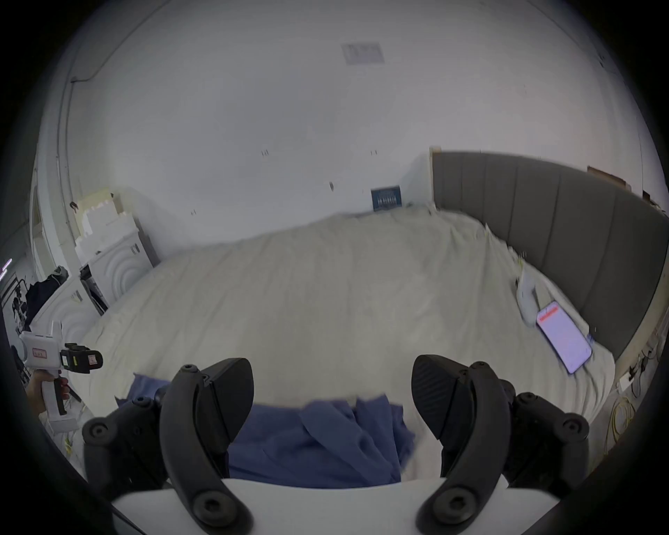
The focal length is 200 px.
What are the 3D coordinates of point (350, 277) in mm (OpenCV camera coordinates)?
(44, 24, 543)

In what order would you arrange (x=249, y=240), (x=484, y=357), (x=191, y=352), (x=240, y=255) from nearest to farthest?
1. (x=484, y=357)
2. (x=191, y=352)
3. (x=240, y=255)
4. (x=249, y=240)

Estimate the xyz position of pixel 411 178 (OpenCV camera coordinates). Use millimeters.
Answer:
(458, -539, 1052)

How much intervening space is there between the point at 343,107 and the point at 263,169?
587 mm

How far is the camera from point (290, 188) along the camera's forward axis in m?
1.092

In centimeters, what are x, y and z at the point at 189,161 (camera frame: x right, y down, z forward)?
(-96.7, -71.3, 95.6)

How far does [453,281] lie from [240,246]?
992 mm

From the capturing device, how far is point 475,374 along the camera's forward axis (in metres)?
0.060

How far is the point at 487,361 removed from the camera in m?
0.249

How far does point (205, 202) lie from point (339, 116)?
1.015 metres

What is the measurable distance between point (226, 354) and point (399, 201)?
1154 mm

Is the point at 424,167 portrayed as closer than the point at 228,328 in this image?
No

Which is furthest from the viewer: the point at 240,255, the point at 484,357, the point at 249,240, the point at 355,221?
the point at 249,240

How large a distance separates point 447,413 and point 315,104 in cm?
125.1

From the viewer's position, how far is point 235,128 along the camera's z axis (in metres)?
0.887

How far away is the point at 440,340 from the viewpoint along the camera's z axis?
12.52 inches

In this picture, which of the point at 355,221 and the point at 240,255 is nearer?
the point at 240,255

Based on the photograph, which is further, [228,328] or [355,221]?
[355,221]

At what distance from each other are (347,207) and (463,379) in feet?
3.824

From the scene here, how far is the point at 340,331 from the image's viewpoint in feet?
1.292

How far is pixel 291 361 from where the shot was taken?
0.350 m

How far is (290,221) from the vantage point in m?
1.189

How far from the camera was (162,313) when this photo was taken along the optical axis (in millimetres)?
551
